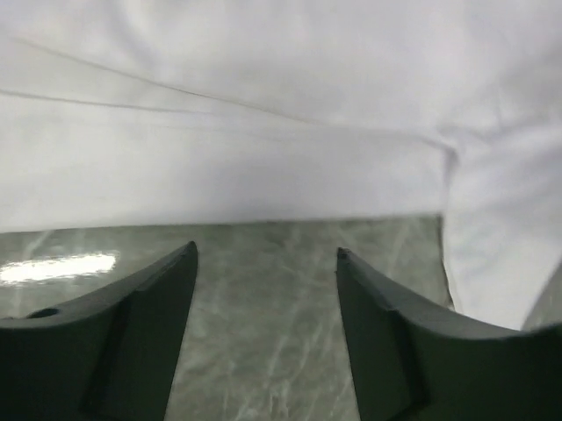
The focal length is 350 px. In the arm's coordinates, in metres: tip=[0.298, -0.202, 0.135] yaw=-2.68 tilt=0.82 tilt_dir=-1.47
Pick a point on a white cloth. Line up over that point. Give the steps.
White cloth: pixel (162, 111)
Spot straight below the gripper: (217, 216)
Gap right in the image ≈ -0.038 m
Gap up in the image ≈ 0.075 m
Image right, in the arm's axes = (cos(yaw), sin(yaw)) = (cos(-2.68), sin(-2.68)) = (-0.895, -0.445)
Image up, in the arm's axes = (-sin(yaw), cos(yaw)) = (0.445, -0.895)
Move = gap right · image right + gap up · image up = -0.038 · (-0.895, -0.445) + 0.075 · (0.445, -0.895) = (0.067, -0.050) m
Target = tip + move = (0.298, -0.202) + (0.067, -0.050) = (0.365, -0.252) m
Length of the move = √(0.067² + (-0.050)²) = 0.084 m
Lined up before the move (within 0.02 m)? 0.084 ≥ 0.02, so no
